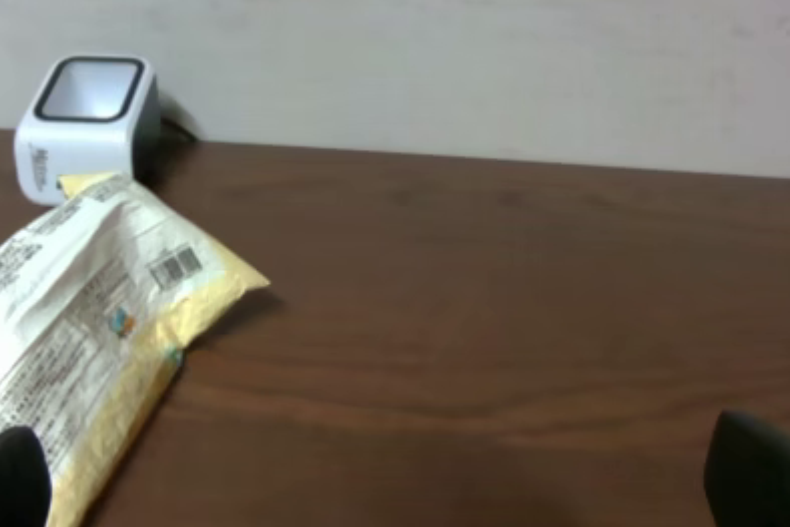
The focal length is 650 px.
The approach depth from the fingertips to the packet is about 6.2 in.
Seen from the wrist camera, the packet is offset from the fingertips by 5.4 in left.
